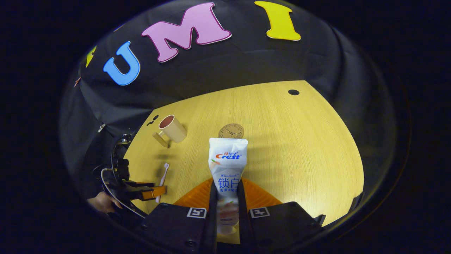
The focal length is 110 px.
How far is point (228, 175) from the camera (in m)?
0.114
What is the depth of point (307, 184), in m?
0.189
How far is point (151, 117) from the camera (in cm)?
67.4
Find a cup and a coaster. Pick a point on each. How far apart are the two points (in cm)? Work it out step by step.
Cup: pixel (170, 125), depth ~ 36.1 cm
Coaster: pixel (232, 131), depth ~ 37.9 cm
Difference in the image plane ~ 21.5 cm
Depth difference = 37.9 - 36.1 = 1.8 cm
Distance = sqrt(difference in the image plane**2 + depth difference**2) = sqrt(21.5**2 + 1.8**2) = 21.6 cm
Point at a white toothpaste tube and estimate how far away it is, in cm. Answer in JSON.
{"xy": [227, 154], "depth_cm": 11.2}
